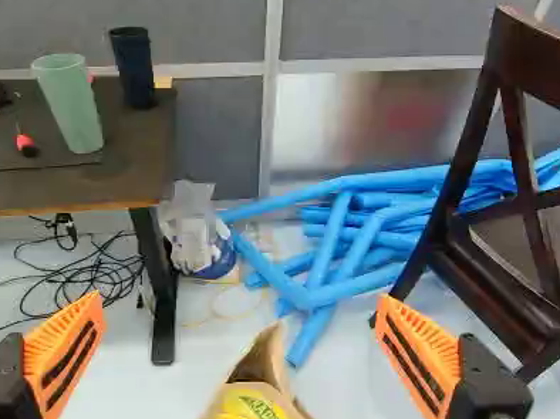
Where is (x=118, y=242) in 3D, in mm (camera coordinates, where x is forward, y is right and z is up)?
(1321, -663, -133)

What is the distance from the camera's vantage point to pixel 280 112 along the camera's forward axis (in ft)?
3.984

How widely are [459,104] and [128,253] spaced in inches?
54.26

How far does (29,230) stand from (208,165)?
0.773 meters

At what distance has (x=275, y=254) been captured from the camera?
133.3 centimetres

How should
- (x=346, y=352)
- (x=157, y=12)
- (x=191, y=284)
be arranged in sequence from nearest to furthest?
1. (x=157, y=12)
2. (x=346, y=352)
3. (x=191, y=284)

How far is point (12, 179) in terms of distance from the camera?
564 millimetres

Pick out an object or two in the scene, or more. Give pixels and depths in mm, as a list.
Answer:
- green cup (67, 105): 560 mm
- black cup (132, 64): 729 mm

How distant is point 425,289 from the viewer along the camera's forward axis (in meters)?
1.299

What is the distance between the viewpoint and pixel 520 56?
0.543m

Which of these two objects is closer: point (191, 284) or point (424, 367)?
point (424, 367)

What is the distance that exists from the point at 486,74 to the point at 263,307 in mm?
863

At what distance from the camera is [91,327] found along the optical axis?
0.150 m

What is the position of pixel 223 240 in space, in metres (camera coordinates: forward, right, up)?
(1.217, -0.207, -0.114)

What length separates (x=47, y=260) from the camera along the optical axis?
3.938ft

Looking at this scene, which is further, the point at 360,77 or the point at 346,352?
the point at 360,77

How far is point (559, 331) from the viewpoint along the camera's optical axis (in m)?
0.645

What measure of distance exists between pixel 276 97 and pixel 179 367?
91.7 cm
